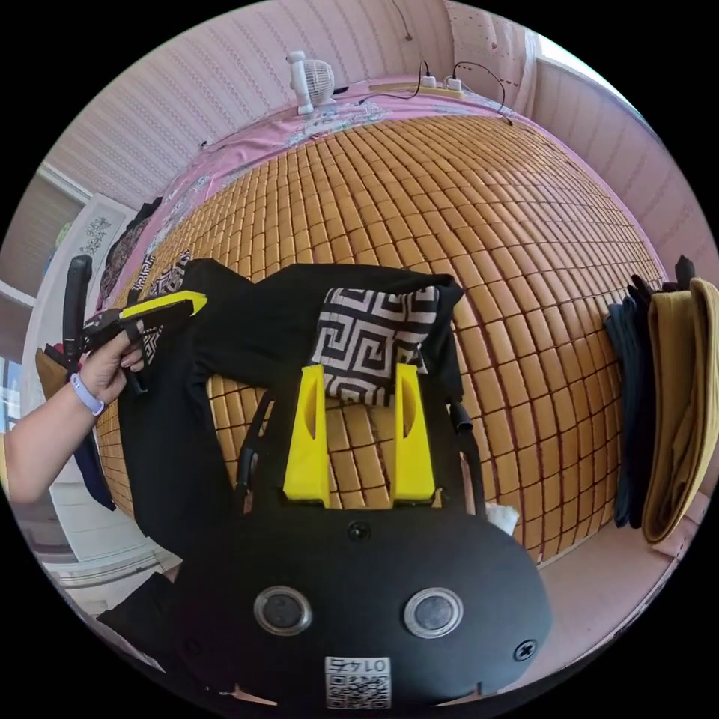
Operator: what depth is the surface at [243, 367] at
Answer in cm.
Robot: The depth is 22.4 cm.
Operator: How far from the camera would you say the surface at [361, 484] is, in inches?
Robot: Depth: 7.2 in.
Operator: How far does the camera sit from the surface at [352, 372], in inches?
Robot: It's roughly 7.6 in from the lens.
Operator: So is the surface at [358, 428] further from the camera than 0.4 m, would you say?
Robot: no
